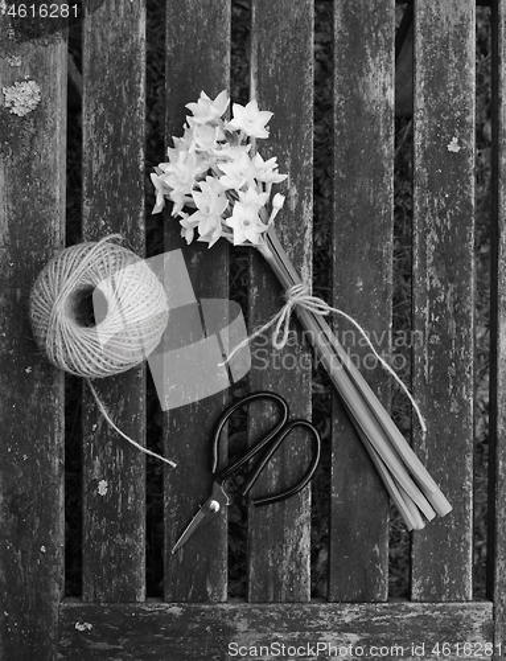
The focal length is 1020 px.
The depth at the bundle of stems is 0.773 m.
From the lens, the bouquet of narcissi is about 0.739 m away.
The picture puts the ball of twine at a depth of 0.733 m.
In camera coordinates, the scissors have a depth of 0.772 m.
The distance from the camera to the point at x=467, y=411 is 0.785 m.
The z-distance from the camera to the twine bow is 0.785 m.
